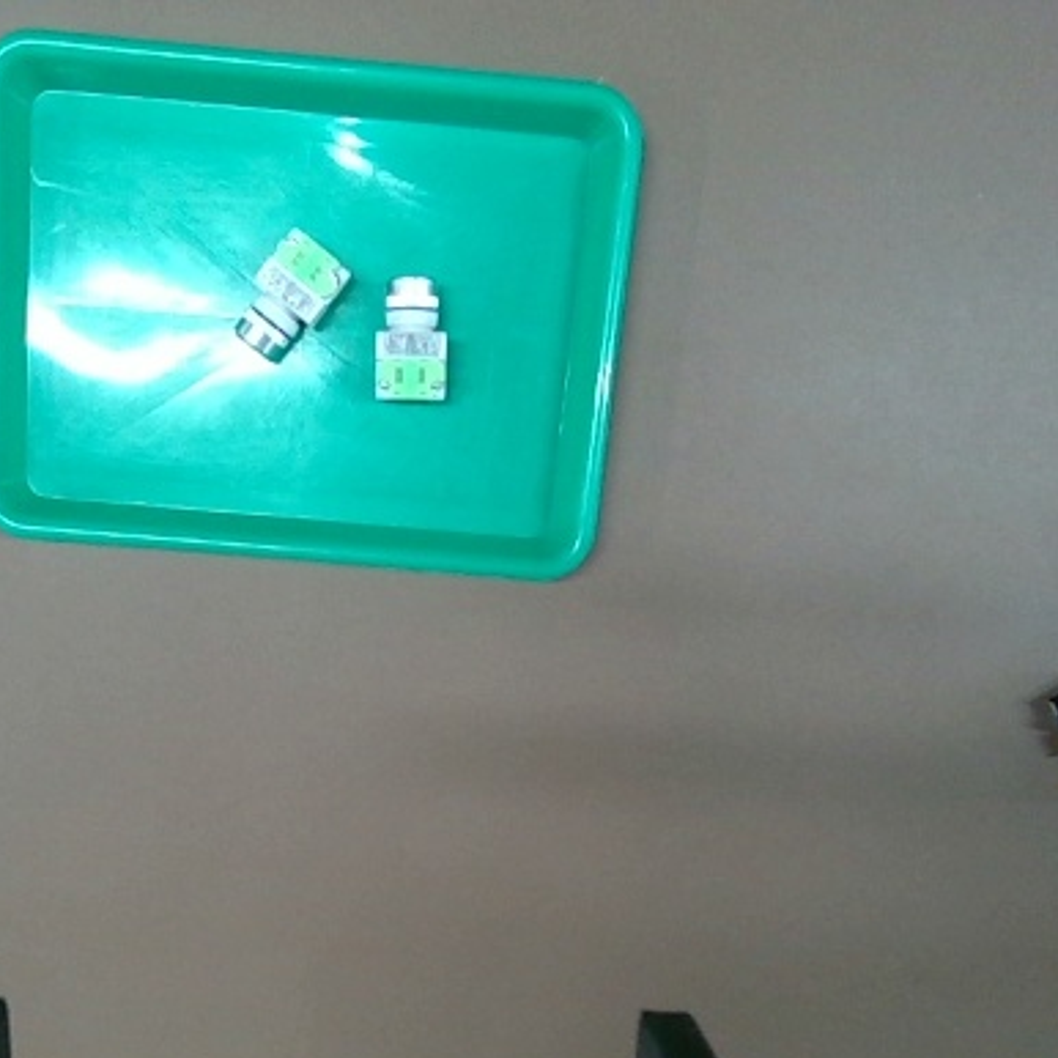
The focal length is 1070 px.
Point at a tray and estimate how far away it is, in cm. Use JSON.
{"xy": [165, 439], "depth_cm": 59.1}
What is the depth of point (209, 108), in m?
0.553
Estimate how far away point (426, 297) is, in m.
0.551
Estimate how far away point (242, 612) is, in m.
0.612
